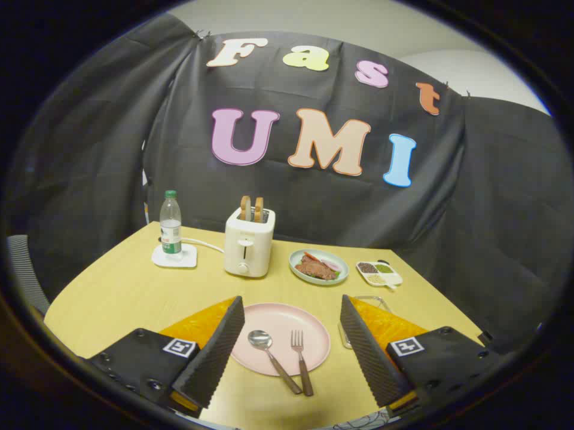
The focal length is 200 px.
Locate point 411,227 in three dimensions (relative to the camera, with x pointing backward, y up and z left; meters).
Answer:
(-0.906, -0.073, -0.668)

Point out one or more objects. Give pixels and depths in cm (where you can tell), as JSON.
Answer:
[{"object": "white toaster", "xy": [249, 248], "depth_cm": 47.5}, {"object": "wire cutlery holder", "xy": [369, 301]}, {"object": "spoon", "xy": [263, 344], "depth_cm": 27.5}, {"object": "water bottle", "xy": [170, 226]}, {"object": "fork", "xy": [300, 359], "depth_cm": 25.1}, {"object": "pink plate", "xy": [280, 319], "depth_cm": 35.6}]

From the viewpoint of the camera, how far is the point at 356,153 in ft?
2.72

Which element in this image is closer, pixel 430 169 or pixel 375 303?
pixel 375 303

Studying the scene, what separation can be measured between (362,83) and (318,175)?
25.46 inches

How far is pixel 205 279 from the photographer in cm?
45.5

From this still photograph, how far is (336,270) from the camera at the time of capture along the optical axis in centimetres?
59.5

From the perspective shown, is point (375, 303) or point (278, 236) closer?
point (375, 303)

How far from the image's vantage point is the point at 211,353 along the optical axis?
66 millimetres

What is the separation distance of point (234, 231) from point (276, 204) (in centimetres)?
42.1

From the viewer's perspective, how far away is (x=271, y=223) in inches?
20.86

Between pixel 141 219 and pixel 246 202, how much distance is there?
0.69m

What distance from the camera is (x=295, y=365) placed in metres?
0.24

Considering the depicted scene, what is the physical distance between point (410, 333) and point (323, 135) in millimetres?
880

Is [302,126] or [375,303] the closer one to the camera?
[375,303]

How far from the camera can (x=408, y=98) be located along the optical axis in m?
0.76

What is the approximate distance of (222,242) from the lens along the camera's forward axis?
0.68m

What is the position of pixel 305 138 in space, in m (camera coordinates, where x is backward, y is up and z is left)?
(-0.800, 0.385, -0.076)
